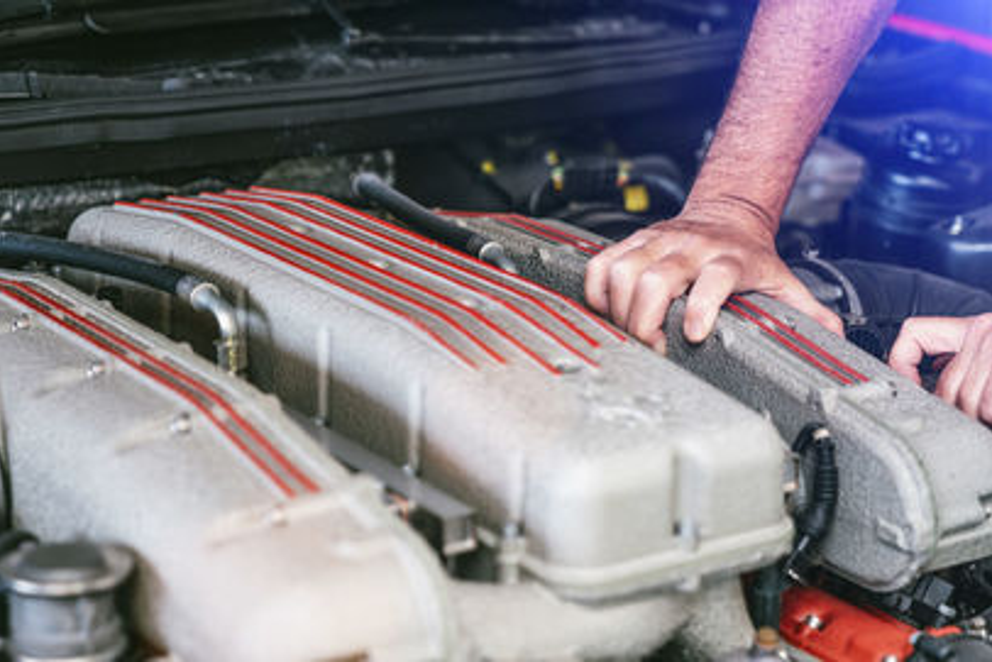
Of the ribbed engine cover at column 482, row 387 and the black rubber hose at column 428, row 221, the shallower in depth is the ribbed engine cover.
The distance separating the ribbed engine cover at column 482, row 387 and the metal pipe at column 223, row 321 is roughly 0.18 m.
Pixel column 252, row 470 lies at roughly 1.00 m from the camera.
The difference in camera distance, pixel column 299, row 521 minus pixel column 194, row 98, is -0.51 m.
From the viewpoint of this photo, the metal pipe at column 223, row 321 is 1.14 m away.
